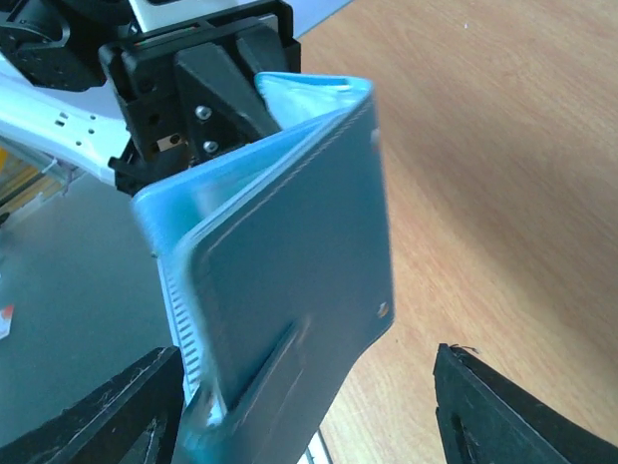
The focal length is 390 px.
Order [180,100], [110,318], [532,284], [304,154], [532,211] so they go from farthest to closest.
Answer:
[110,318] → [532,211] → [532,284] → [180,100] → [304,154]

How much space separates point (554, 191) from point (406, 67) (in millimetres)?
260

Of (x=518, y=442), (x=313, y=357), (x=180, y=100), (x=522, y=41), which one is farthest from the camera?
(x=522, y=41)

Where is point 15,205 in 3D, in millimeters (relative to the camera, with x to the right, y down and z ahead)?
(-593, -54, 778)

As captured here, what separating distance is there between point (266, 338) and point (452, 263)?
0.326 m

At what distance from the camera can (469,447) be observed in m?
0.081

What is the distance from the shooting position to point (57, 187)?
2.437 feet

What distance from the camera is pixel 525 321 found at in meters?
0.339

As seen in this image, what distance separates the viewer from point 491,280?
36.4cm

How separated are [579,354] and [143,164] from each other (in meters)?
0.445

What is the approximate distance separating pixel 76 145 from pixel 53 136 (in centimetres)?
2.2

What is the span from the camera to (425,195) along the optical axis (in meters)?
0.431

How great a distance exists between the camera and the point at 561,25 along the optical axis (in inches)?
18.05

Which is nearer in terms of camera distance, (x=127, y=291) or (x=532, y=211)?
(x=532, y=211)

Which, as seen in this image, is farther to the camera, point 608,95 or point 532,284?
point 608,95

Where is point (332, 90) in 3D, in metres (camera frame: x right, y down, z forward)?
(0.008, -0.048, 0.132)

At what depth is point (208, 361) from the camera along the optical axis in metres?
0.083

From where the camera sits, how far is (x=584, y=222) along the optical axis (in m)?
0.354

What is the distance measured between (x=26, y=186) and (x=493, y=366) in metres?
0.893

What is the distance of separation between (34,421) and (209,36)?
1.847ft

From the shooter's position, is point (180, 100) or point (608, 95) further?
point (608, 95)

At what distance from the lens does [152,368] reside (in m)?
0.081

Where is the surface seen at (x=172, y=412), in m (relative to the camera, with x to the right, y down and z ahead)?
(-0.032, 0.043, 0.093)
